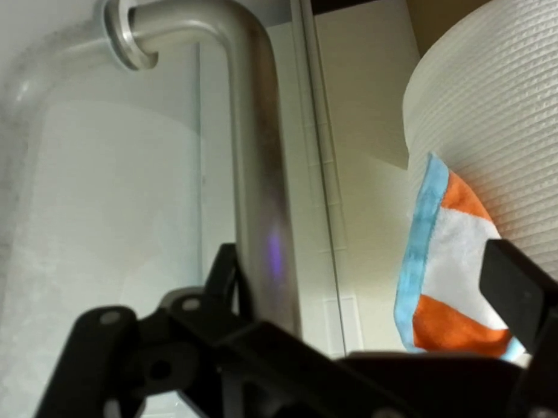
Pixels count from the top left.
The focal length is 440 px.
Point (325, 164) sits 1000 millimeters from the camera.
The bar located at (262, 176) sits 147 millimeters from the camera.
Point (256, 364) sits 86 millimeters from the camera.
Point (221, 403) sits 109 millimeters from the camera.
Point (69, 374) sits 88 millimeters from the camera.
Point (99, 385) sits 85 millimeters from the camera.
